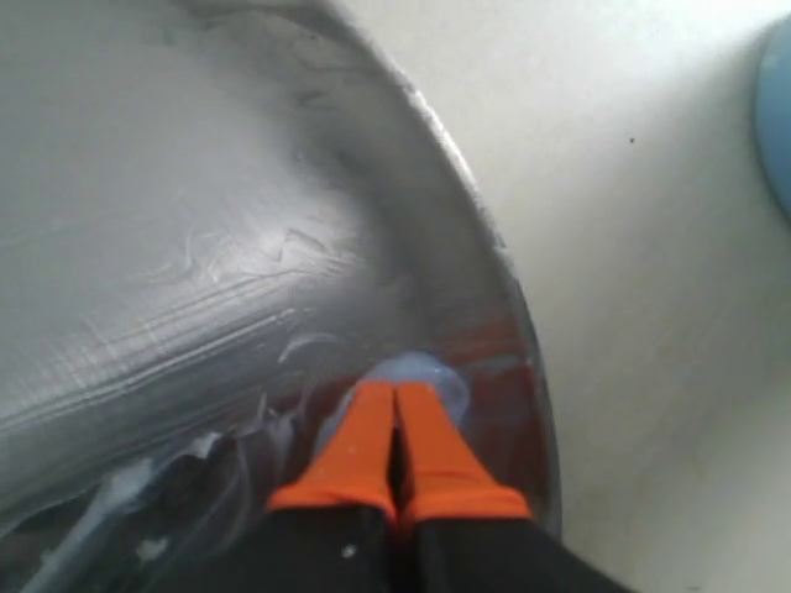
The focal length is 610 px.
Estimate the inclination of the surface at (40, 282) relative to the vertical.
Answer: 88 degrees
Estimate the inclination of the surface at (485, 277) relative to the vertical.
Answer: 61 degrees
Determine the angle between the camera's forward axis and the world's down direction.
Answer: 18 degrees
